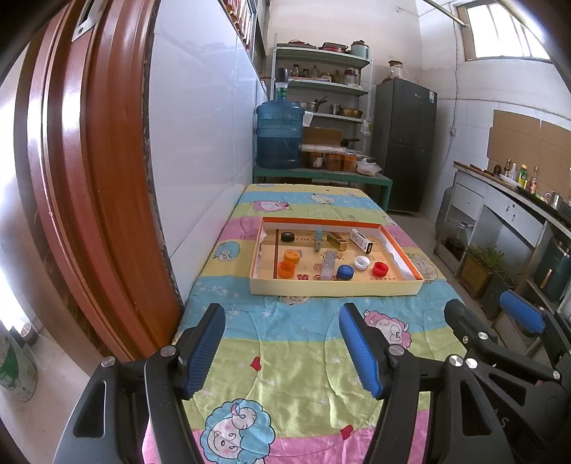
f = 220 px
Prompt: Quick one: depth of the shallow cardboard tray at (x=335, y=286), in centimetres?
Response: 32.3 centimetres

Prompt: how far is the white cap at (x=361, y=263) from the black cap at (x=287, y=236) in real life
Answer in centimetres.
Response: 16.4 centimetres

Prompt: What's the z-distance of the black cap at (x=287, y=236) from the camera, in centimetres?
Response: 46.8 centimetres

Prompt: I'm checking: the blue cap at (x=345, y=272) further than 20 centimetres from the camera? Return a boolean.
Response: true

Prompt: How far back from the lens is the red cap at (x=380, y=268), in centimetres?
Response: 39.7 centimetres

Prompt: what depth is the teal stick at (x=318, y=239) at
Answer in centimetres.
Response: 43.4 centimetres

